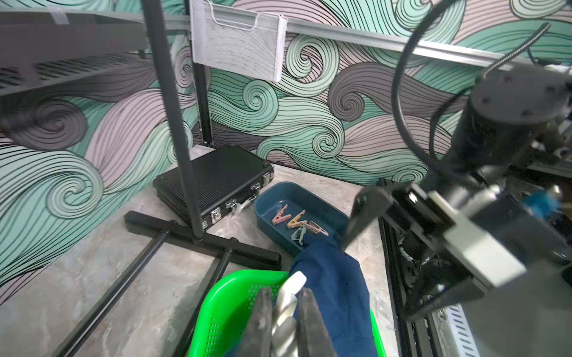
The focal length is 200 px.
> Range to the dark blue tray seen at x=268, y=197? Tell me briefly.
Roughly 22.9 in.
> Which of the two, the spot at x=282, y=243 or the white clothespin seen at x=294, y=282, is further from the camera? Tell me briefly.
My answer is the spot at x=282, y=243.
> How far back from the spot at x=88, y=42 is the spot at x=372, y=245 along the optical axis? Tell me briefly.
Just about 10.2 in.
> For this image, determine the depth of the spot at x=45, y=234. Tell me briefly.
Maybe 16.4 in.
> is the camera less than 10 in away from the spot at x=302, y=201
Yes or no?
No.
